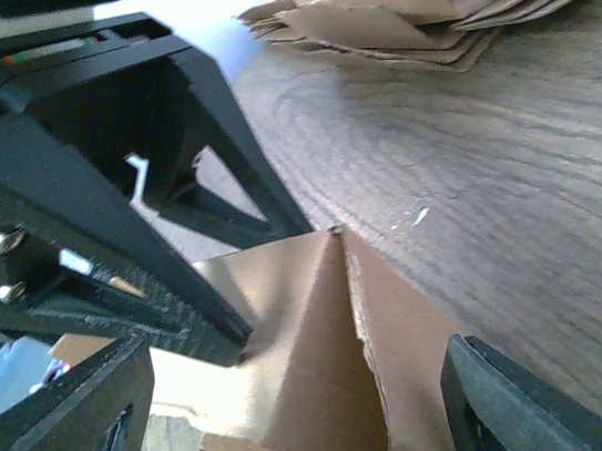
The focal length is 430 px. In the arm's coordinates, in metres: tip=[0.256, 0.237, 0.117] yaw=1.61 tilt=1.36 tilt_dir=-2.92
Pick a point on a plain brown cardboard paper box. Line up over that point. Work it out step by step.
Plain brown cardboard paper box: at (333, 390)
Where the gripper would land: (319, 374)
Gap right in the image ~ -0.001 m
Gap up in the image ~ -0.001 m
Image right, in the arm's axes = (cos(yaw), sin(yaw)) = (cos(1.61), sin(1.61)) = (-0.039, 0.999)
Image up, in the arm's axes = (-sin(yaw), cos(yaw)) = (-0.999, -0.039)
Move = gap right * image right + gap up * image up = -0.001 * (-0.039, 0.999) + (-0.001) * (-0.999, -0.039) = (0.001, -0.001) m
Target = tip + move = (0.256, 0.237) + (0.001, -0.001) = (0.257, 0.236) m
Length of the move = sqrt(0.001**2 + (-0.001)**2) = 0.001 m
Lined up before the move (within 0.02 m)? 0.001 < 0.02, so yes
